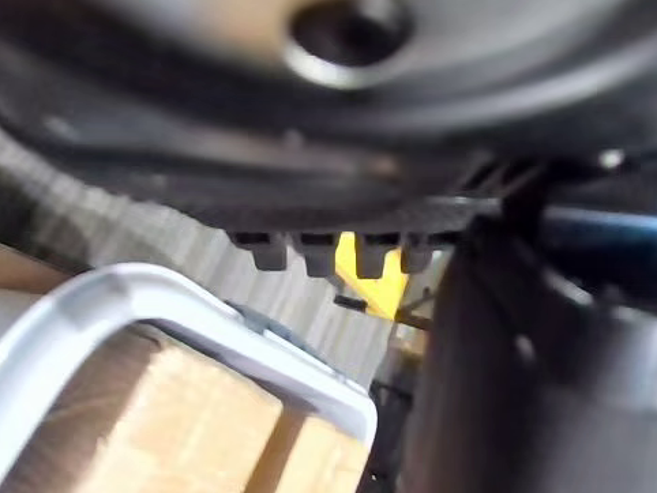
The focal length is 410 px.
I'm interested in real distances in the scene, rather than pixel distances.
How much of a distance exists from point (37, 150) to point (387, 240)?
6.6cm

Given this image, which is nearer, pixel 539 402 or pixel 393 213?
pixel 539 402

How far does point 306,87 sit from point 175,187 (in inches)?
0.98

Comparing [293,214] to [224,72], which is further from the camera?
[293,214]

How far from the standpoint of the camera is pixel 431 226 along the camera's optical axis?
75 millimetres

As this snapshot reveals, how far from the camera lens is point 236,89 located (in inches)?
1.94

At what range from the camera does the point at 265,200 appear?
6.3cm

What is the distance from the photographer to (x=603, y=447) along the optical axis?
43 mm

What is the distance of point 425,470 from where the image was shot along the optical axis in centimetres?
6.4

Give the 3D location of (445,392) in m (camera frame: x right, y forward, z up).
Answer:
(0.018, 0.060, -0.023)

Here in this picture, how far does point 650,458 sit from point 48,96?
0.081 m

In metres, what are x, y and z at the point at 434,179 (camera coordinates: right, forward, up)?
(0.014, 0.055, 0.009)

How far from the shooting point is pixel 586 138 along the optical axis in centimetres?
4.8

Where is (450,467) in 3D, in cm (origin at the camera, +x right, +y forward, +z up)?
(1.9, 5.8, -3.4)

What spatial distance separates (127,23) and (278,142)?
19 mm

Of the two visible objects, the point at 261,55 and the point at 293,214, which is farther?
the point at 293,214

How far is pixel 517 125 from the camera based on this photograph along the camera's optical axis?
4.8cm

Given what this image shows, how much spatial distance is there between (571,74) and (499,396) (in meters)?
0.038

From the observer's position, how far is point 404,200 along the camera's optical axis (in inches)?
2.39

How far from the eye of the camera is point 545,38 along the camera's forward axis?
0.043 meters
